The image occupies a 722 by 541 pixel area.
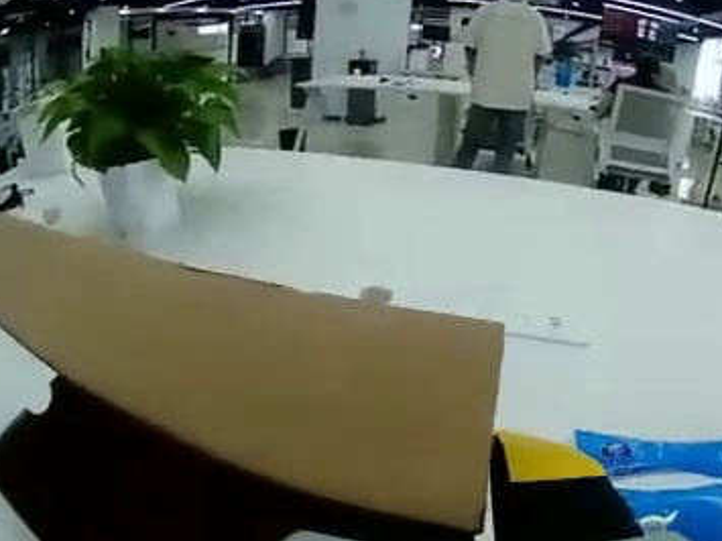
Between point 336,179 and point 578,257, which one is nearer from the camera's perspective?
point 578,257

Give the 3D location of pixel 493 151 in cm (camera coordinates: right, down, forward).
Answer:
(87.4, -80.6, 270.5)

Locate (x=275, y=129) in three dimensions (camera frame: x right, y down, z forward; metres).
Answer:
(-1.070, -1.622, 4.822)

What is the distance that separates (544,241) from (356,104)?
463.0 cm

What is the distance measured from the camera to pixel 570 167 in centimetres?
269.8

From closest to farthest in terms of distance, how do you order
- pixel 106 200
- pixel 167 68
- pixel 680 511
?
pixel 680 511 → pixel 167 68 → pixel 106 200

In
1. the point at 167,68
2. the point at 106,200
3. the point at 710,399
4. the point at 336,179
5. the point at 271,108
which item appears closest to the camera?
the point at 710,399

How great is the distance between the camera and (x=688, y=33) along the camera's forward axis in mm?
4103

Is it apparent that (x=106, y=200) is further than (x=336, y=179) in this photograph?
No

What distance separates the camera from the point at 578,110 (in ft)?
8.213

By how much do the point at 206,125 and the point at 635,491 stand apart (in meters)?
0.716

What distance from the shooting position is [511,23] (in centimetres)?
208.5

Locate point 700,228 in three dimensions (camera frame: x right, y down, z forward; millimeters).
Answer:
(692, -79, 678)

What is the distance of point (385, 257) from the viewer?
0.594 meters

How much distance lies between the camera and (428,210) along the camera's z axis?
0.746 meters

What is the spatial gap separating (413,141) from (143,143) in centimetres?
280.3

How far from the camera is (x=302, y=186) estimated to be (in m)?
0.878

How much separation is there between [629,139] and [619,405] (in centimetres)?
233.2

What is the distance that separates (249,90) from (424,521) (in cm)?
618.8

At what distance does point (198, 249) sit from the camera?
0.627 metres

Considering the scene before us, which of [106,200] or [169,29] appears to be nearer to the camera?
[106,200]

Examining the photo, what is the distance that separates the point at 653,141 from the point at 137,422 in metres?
2.691

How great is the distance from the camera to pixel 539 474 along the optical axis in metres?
0.083
